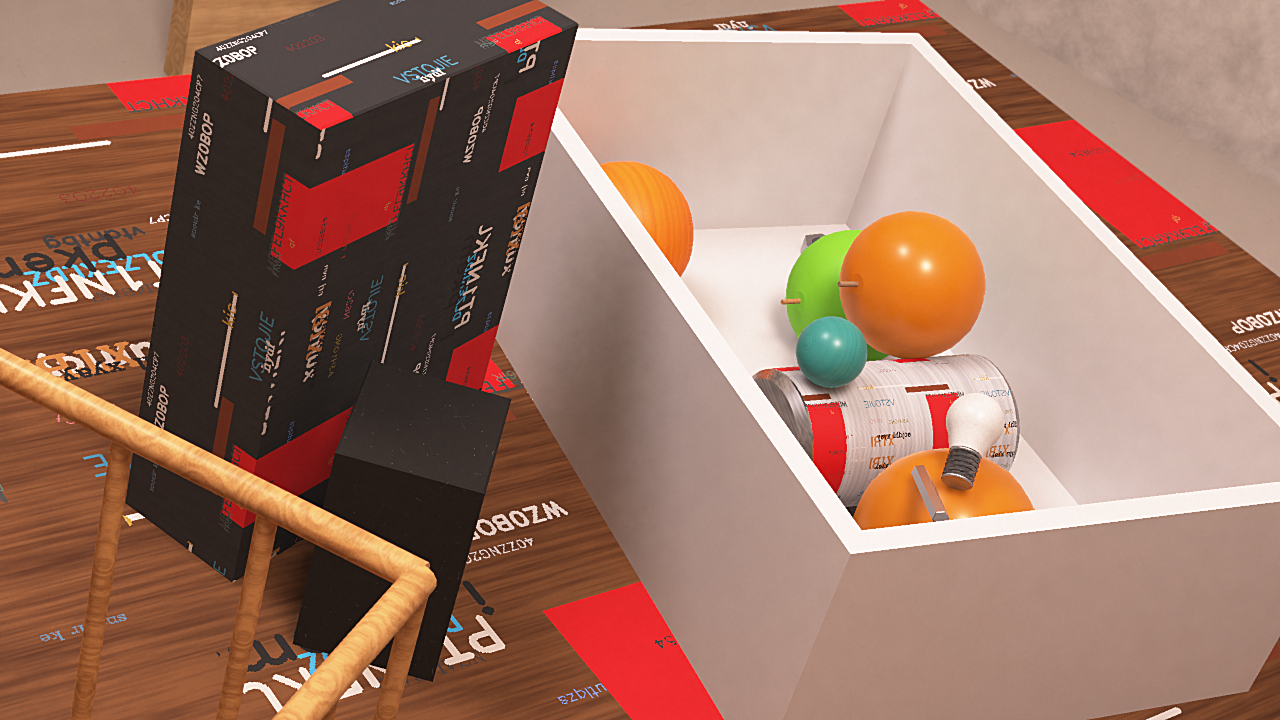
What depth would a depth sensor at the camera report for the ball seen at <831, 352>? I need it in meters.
It's roughly 0.951 m from the lens.
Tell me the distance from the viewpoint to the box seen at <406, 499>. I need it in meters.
It's about 0.810 m away.
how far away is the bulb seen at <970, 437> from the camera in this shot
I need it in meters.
I'd estimate 0.903 m.
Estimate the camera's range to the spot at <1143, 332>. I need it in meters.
The depth is 1.017 m.
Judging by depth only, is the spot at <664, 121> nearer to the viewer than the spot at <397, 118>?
No
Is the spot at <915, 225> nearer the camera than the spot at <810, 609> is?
No
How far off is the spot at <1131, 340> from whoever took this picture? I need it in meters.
It's roughly 1.025 m from the lens.
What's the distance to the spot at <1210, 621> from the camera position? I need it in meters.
It's about 0.934 m away.
